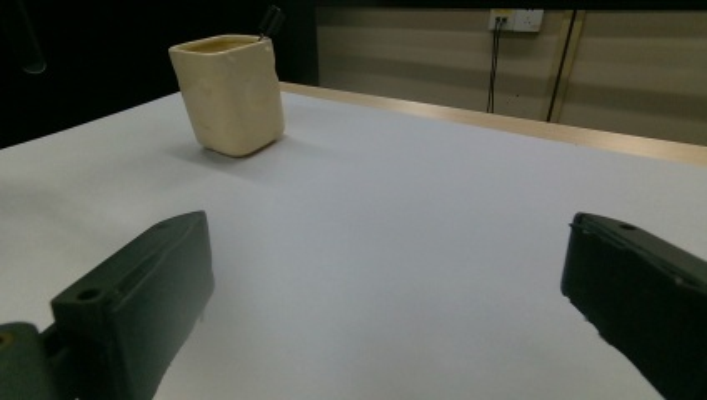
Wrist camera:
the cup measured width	9.6 centimetres
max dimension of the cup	13.7 centimetres
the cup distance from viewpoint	34.4 centimetres
